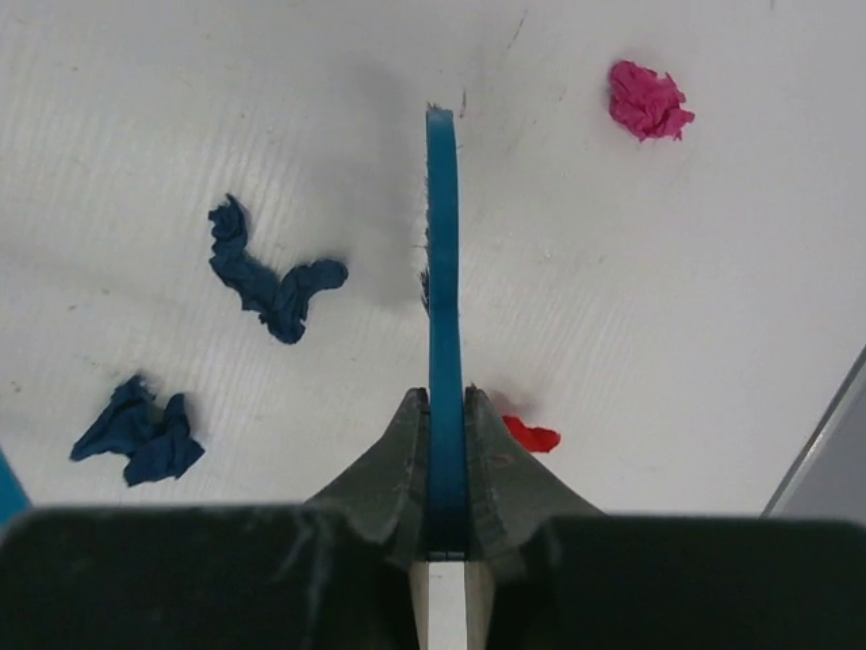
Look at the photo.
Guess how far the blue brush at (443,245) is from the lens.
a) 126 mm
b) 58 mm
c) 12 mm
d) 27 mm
a
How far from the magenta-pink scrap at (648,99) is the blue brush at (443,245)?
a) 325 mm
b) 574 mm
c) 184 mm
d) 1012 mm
c
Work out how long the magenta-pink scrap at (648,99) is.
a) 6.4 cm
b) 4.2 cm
b
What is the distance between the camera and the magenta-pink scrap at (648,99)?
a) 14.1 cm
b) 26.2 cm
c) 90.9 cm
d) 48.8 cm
b
